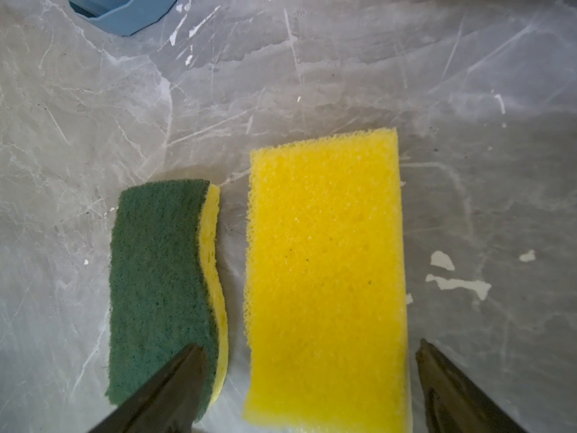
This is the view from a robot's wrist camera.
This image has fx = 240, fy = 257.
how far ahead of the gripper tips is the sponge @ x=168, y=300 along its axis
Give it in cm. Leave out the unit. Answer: 3
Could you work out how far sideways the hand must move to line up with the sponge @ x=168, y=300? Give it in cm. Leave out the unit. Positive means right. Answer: -7
